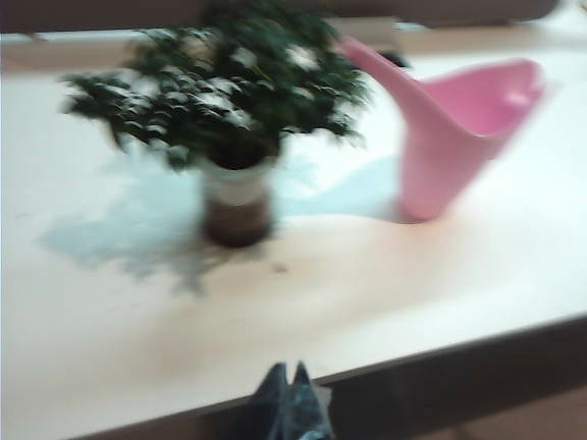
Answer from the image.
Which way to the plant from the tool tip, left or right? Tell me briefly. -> Left, no doubt.
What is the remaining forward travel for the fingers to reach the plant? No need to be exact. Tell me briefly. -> 0.34 metres or so.
